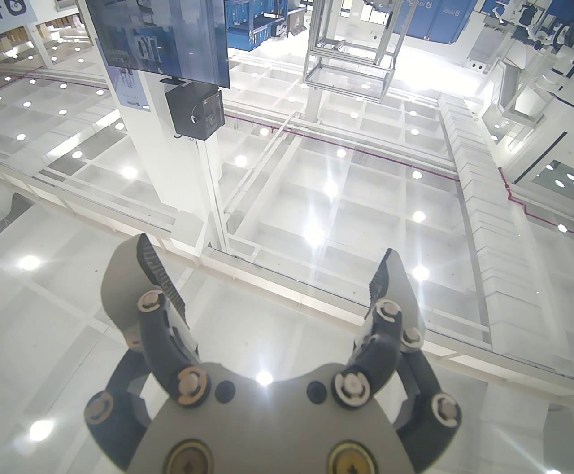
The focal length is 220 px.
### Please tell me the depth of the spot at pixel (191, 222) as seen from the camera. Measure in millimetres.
Maybe 2364 mm.

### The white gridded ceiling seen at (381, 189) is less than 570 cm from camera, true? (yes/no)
Yes

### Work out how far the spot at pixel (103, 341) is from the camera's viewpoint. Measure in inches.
About 108.1 in.

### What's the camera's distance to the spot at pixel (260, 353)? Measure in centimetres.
Depth: 285.6 cm.

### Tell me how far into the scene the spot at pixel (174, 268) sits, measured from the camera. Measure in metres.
Its depth is about 3.460 m.

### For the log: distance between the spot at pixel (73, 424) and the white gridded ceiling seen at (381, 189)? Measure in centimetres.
Looks like 565.3 cm.

